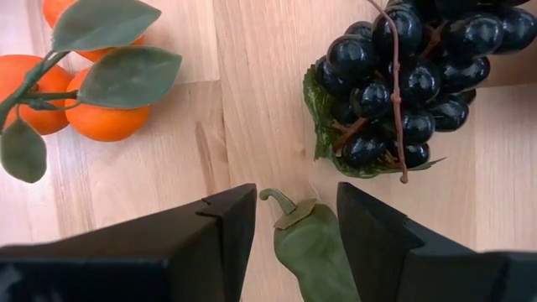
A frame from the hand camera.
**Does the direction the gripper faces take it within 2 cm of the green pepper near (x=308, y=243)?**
No.

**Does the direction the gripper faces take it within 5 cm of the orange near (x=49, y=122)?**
No.

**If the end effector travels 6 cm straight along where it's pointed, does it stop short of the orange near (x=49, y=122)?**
No.

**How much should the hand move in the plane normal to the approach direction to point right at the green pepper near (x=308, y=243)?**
0.009 m right, 0.034 m down.

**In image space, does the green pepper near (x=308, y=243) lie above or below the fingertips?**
Below.

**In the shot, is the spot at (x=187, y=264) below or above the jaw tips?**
Below.

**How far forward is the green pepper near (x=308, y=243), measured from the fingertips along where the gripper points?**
0.014 m.

